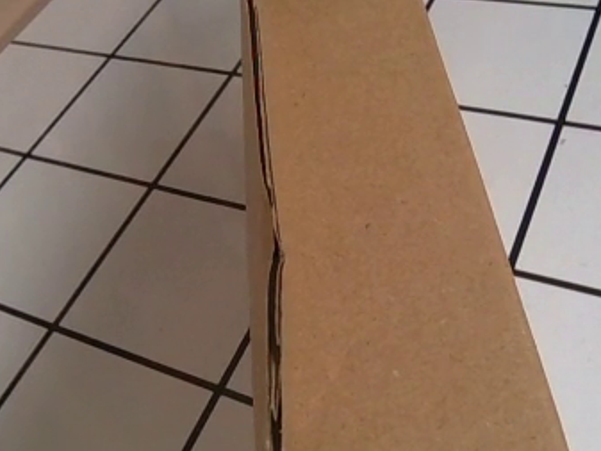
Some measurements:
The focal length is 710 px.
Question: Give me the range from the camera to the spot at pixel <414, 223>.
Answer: 14.8cm

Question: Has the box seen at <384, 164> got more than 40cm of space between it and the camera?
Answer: No

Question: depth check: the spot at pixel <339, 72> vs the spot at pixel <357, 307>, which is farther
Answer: The spot at pixel <339, 72>

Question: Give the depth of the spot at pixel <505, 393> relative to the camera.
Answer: 12.2cm

